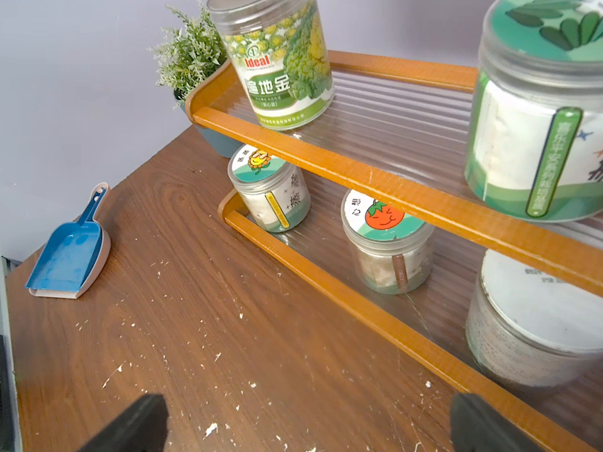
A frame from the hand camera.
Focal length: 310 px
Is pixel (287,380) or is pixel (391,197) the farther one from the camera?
pixel (287,380)
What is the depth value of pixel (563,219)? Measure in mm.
166
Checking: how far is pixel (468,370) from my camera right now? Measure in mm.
261
